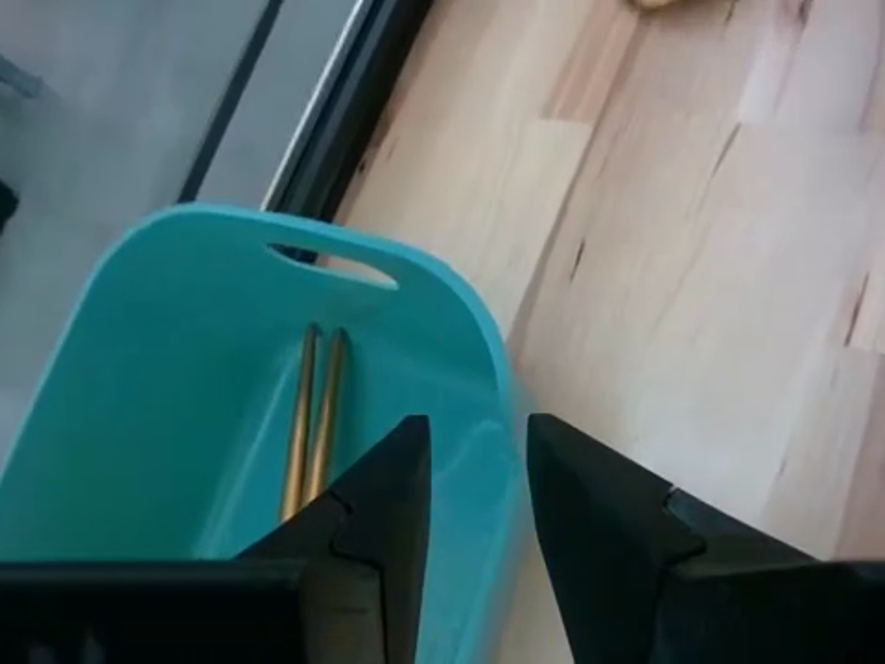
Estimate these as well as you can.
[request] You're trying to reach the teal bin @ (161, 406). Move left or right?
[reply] left
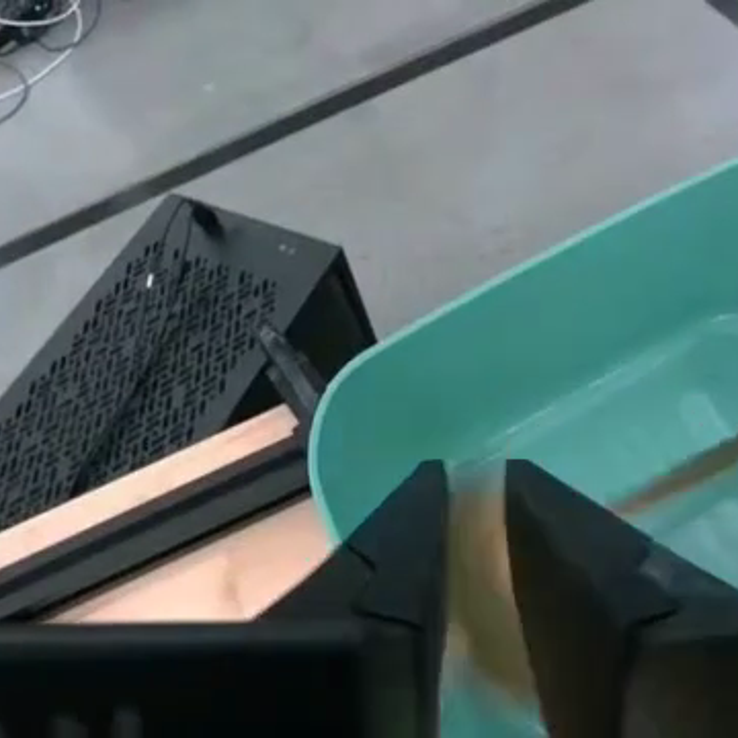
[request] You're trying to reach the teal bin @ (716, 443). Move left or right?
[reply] right
